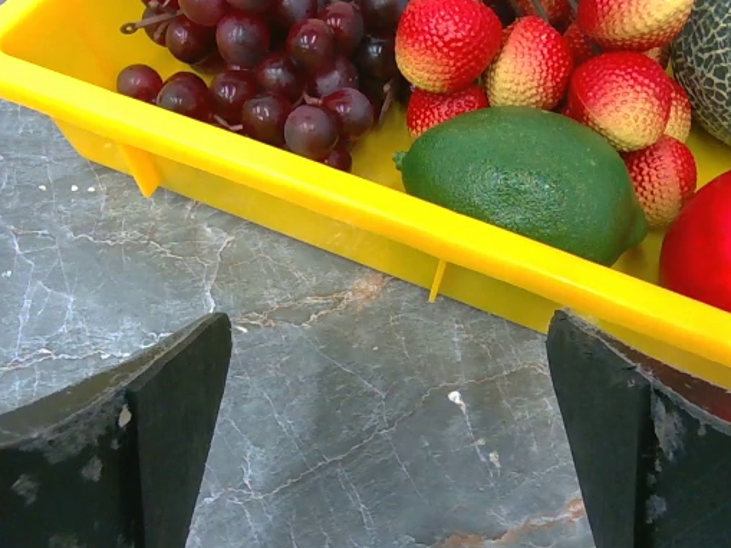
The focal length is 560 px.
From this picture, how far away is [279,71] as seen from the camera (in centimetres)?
22.2

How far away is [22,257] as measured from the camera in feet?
0.761

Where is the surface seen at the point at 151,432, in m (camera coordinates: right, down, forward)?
(-0.039, 0.029, 0.104)

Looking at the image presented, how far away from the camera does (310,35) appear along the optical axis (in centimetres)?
21.4

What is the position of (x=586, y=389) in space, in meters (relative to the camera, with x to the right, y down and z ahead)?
(0.048, 0.025, 0.119)

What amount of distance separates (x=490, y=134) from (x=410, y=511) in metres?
0.132

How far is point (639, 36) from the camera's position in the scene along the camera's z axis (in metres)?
0.189

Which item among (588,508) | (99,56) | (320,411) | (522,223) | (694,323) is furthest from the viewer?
(99,56)

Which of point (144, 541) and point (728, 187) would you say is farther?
point (728, 187)

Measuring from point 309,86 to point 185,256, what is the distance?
8.6 centimetres

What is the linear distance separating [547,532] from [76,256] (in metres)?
0.207

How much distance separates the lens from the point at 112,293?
226 mm

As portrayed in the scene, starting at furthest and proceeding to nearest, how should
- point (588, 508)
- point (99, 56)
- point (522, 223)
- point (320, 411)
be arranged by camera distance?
point (99, 56)
point (320, 411)
point (522, 223)
point (588, 508)

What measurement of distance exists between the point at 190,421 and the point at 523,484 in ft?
0.406

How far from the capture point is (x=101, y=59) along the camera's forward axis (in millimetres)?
244

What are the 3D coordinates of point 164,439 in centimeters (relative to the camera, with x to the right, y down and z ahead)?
(-3.8, 3.2, 11.0)

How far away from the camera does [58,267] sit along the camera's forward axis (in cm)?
23.0

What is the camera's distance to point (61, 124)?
0.232 m

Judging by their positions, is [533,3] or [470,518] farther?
[533,3]

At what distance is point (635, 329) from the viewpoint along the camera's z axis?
0.163 metres

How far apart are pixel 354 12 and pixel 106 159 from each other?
4.83 inches

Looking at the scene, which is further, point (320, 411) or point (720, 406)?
point (320, 411)

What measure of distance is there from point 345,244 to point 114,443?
137 mm
